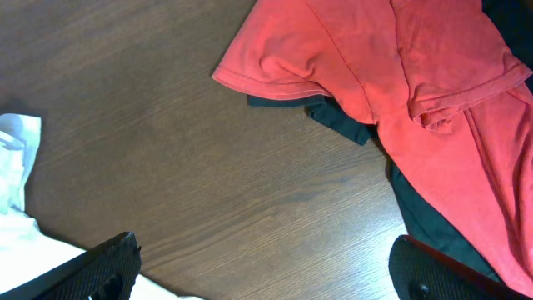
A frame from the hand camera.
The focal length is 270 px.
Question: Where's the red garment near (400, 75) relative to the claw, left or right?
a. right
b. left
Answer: a.

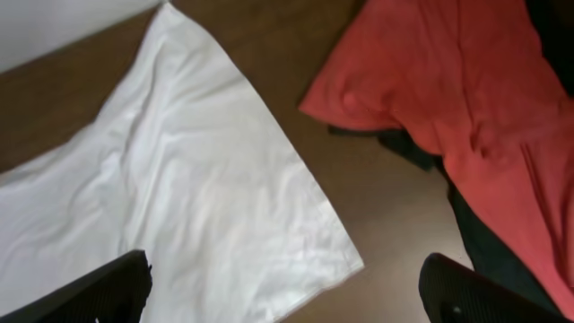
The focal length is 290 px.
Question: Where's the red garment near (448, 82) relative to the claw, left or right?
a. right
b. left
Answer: a.

